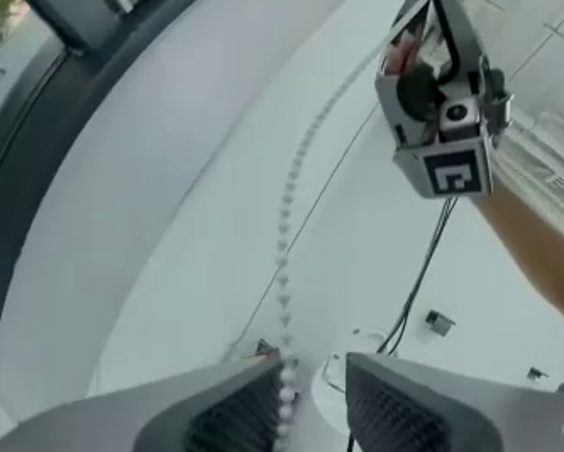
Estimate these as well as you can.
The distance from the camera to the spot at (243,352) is 136.0 cm.
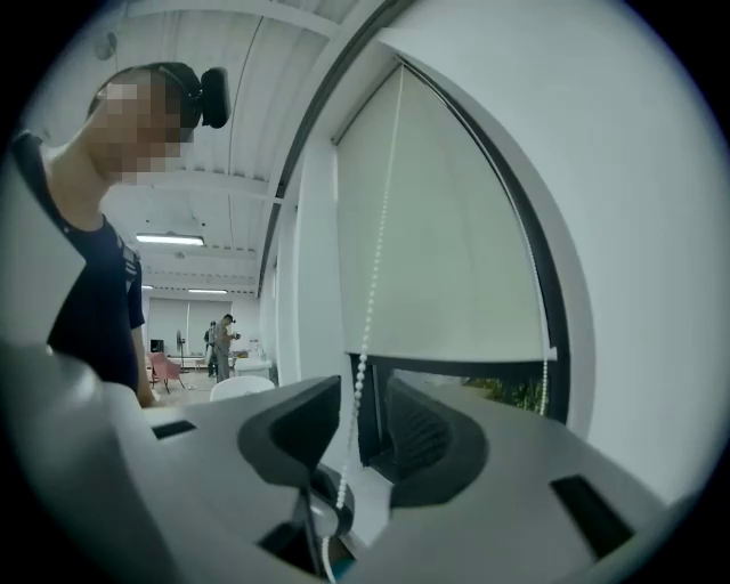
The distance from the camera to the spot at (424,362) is 50.2 cm.
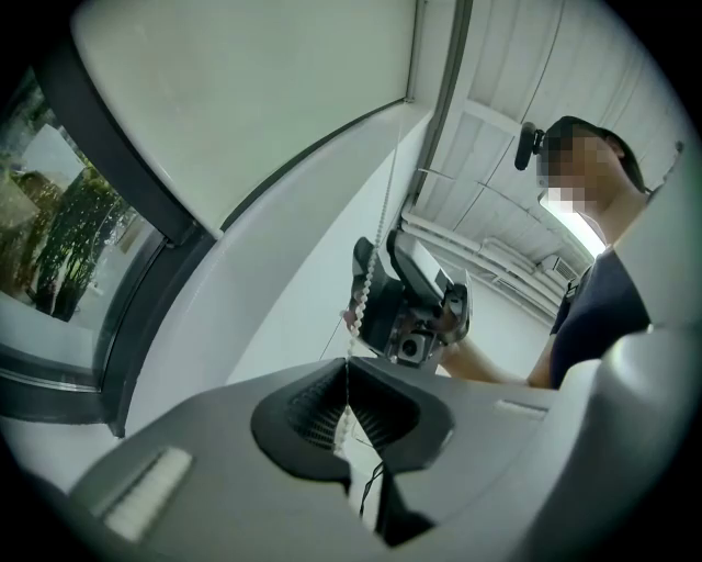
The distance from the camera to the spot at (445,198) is 162.5 cm.
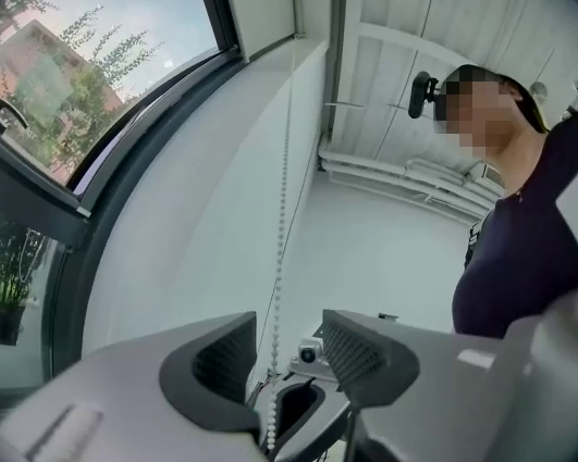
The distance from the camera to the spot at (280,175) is 57.6 cm.
